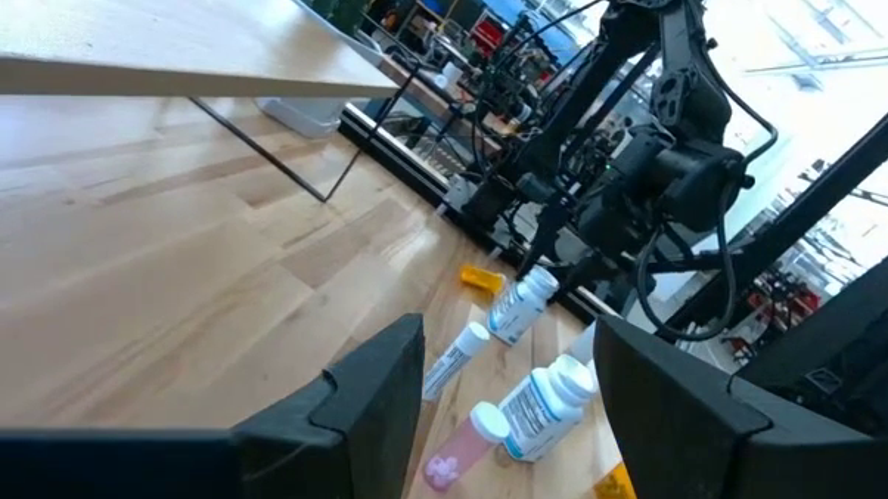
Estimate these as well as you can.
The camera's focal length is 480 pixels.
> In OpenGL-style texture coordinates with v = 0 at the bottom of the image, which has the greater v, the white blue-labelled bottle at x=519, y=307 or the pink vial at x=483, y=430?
the white blue-labelled bottle
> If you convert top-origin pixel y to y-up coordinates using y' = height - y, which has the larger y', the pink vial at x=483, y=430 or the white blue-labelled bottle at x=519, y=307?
the white blue-labelled bottle
